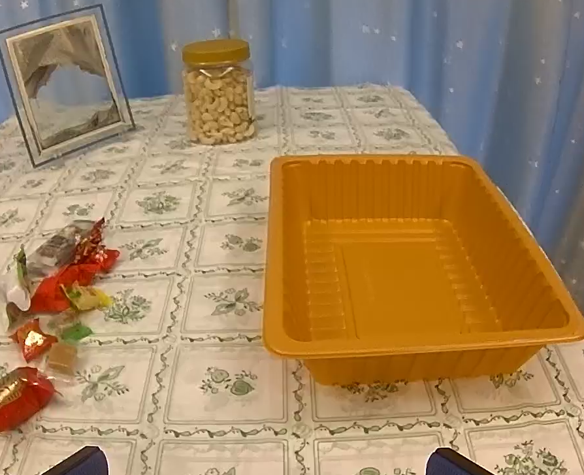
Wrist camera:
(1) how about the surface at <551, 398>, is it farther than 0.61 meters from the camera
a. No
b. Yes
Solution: a
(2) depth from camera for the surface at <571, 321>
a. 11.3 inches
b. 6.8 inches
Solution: a
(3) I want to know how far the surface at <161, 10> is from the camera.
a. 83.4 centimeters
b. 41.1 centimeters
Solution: a
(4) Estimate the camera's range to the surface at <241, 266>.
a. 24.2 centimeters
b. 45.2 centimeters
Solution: b
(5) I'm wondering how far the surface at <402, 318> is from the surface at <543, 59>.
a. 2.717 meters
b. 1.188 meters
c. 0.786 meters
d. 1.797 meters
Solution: c
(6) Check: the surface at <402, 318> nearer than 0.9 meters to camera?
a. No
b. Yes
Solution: b
